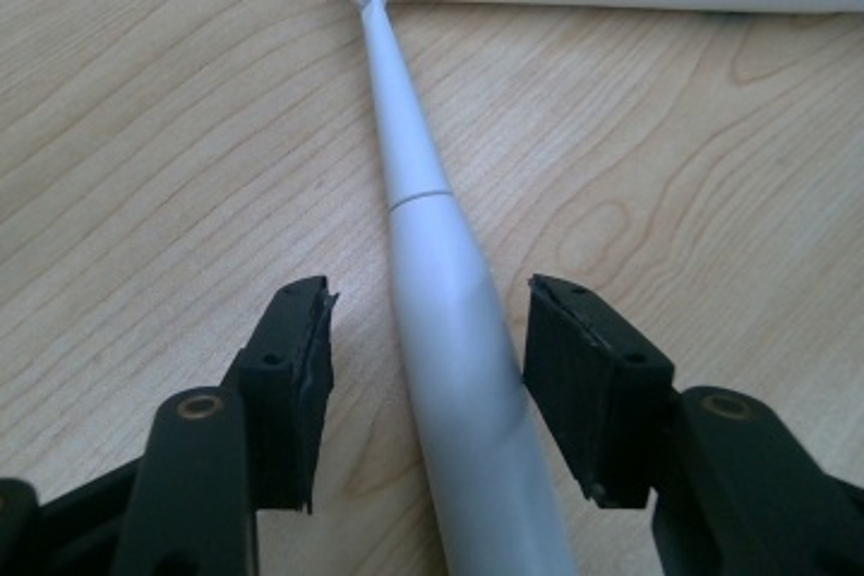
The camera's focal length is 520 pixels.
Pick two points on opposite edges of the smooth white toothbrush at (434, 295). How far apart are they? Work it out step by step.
Physical span ≈ 1.9 cm
Opposite edges: (397, 306), (492, 280)
Span in the image = √((492 - 397)² + (306 - 280)²) = 98 px
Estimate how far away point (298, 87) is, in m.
0.143
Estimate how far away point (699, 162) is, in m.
0.141
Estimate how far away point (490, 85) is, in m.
0.145
